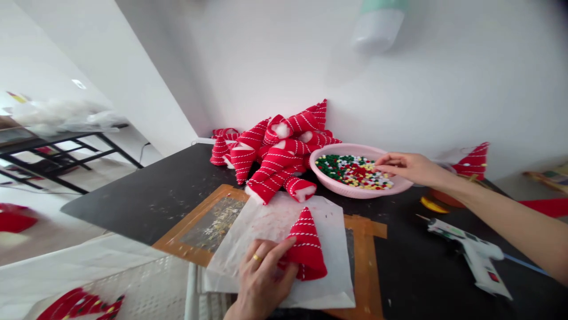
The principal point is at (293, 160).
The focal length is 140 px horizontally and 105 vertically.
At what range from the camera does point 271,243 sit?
9.00 inches

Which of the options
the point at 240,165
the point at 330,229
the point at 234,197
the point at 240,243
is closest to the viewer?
the point at 240,243

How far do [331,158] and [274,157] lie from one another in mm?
224

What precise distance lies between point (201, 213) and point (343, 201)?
0.383 metres

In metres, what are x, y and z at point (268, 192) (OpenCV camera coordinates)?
(-0.066, 0.114, 0.370)

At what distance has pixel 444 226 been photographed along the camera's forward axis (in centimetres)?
31.0

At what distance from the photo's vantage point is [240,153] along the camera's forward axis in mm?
426

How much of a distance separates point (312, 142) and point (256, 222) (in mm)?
342

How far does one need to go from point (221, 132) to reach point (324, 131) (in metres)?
0.511

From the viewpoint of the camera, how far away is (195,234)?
312 mm

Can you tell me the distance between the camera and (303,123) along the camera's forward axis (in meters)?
0.441

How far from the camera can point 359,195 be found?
1.140 feet

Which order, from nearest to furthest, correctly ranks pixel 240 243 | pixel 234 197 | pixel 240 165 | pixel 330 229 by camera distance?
pixel 240 243
pixel 330 229
pixel 234 197
pixel 240 165

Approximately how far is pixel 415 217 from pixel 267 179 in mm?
395

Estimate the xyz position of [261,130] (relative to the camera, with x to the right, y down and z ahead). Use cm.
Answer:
(-10.5, -12.9, 46.2)

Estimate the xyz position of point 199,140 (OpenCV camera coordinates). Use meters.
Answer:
(-0.482, -0.137, 0.718)

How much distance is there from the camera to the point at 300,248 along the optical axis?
239 millimetres

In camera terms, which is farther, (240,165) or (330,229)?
(240,165)

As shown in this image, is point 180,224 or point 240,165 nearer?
point 180,224

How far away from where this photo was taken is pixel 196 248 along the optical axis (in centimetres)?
28.7

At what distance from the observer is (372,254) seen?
0.284 meters

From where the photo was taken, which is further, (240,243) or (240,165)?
(240,165)

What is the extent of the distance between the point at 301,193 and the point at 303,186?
24 millimetres
